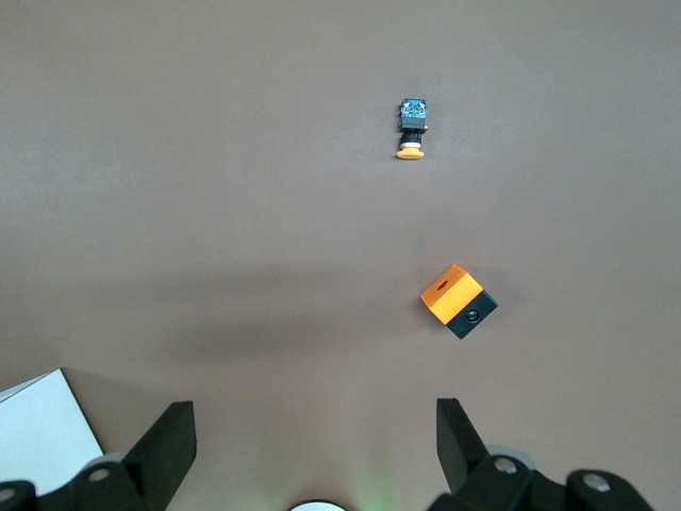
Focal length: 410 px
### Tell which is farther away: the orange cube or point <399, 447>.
point <399, 447>

